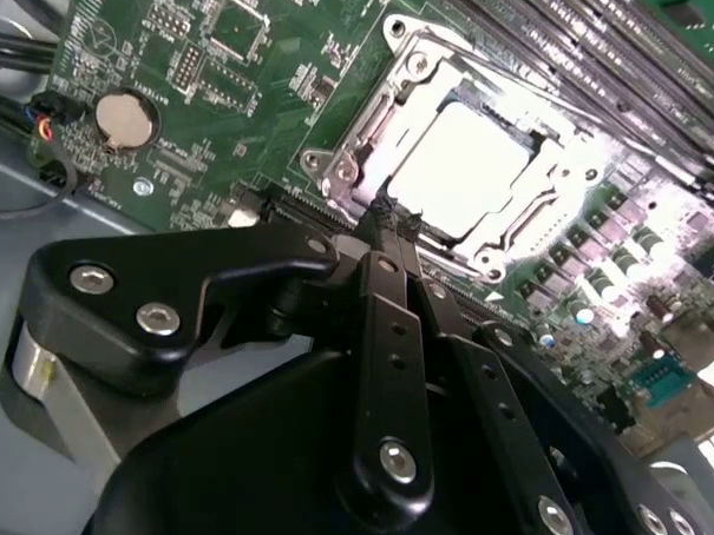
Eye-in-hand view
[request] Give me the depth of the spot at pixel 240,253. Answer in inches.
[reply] about 3.8 inches
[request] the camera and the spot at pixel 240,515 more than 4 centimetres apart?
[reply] yes
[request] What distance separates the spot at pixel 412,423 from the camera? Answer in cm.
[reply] about 7.0 centimetres
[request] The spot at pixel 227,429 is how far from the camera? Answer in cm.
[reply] about 6.4 centimetres
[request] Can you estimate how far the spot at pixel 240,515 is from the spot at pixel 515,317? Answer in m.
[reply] about 0.188 metres
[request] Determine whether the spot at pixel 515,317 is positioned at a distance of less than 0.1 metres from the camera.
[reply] no
